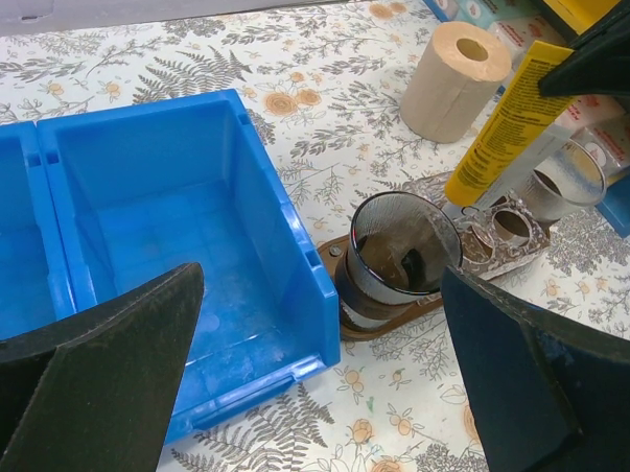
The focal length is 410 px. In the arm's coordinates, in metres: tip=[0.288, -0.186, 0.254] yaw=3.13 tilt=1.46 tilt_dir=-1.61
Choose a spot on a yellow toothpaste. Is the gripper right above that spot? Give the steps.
Yellow toothpaste: pixel (523, 114)
Spot straight below the gripper: (263, 381)
Gap right in the image ≈ 0.128 m
Gap up in the image ≈ 0.126 m
Image right, in the arm's axes = (cos(yaw), sin(yaw)) = (cos(3.13), sin(3.13)) = (-1.000, 0.012)
Image up, in the arm's axes = (-sin(yaw), cos(yaw)) = (-0.012, -1.000)
Move = gap right * image right + gap up * image up = 0.128 * (-1.000, 0.012) + 0.126 * (-0.012, -1.000) = (-0.130, -0.124) m
Target = tip + move = (0.288, -0.186) + (-0.130, -0.124) = (0.158, -0.310) m
Length of the move = sqrt((-0.130)^2 + (-0.124)^2) = 0.180 m
Lined up (within 0.02 m)? 0.180 >= 0.02, so no
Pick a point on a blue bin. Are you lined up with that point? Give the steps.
Blue bin: pixel (163, 185)
Spot straight below the gripper: (263, 381)
Gap right in the image ≈ -0.109 m
Gap up in the image ≈ 0.183 m
Image right, in the arm's axes = (cos(yaw), sin(yaw)) = (cos(3.13), sin(3.13)) = (-1.000, 0.012)
Image up, in the arm's axes = (-sin(yaw), cos(yaw)) = (-0.012, -1.000)
Move = gap right * image right + gap up * image up = -0.109 * (-1.000, 0.012) + 0.183 * (-0.012, -1.000) = (0.107, -0.184) m
Target = tip + move = (0.288, -0.186) + (0.107, -0.184) = (0.395, -0.370) m
Length of the move = sqrt(0.107^2 + (-0.184)^2) = 0.213 m
Lined up (within 0.02 m)? 0.213 >= 0.02, so no
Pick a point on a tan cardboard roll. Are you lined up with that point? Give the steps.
Tan cardboard roll: pixel (463, 67)
Spot straight below the gripper: (263, 381)
Gap right in the image ≈ 0.186 m
Gap up in the image ≈ 0.332 m
Image right, in the arm's axes = (cos(yaw), sin(yaw)) = (cos(3.13), sin(3.13)) = (-1.000, 0.012)
Image up, in the arm's axes = (-sin(yaw), cos(yaw)) = (-0.012, -1.000)
Move = gap right * image right + gap up * image up = 0.186 * (-1.000, 0.012) + 0.332 * (-0.012, -1.000) = (-0.190, -0.330) m
Target = tip + move = (0.288, -0.186) + (-0.190, -0.330) = (0.098, -0.516) m
Length of the move = sqrt((-0.190)^2 + (-0.330)^2) = 0.381 m
Lined up (within 0.02 m)? 0.381 >= 0.02, so no
